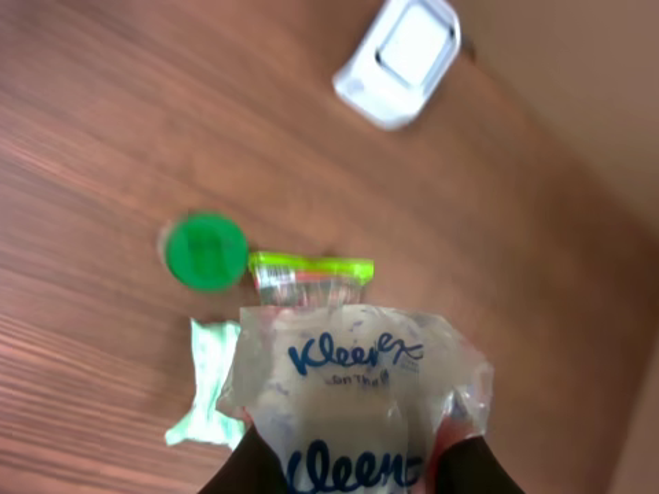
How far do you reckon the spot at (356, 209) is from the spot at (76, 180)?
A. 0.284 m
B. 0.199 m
A.

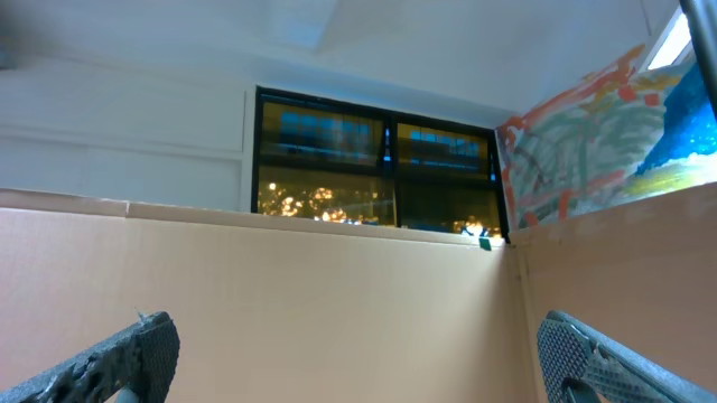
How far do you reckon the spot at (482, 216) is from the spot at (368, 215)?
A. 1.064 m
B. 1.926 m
A.

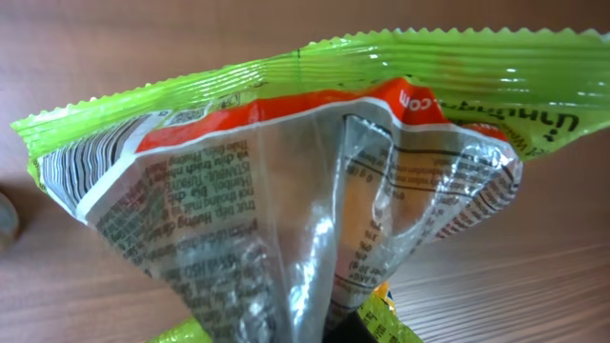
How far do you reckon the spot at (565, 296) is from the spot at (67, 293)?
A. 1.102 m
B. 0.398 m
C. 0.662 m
C.

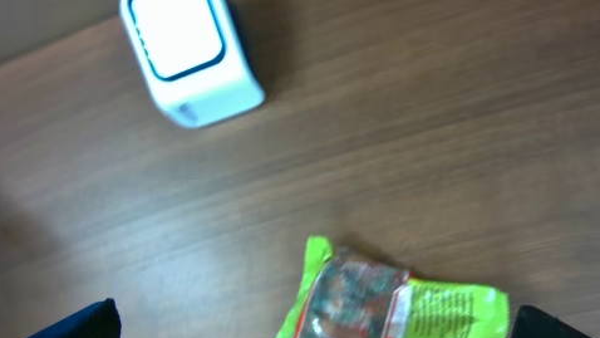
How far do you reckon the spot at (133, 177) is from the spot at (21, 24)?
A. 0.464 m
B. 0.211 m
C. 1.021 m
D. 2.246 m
B.

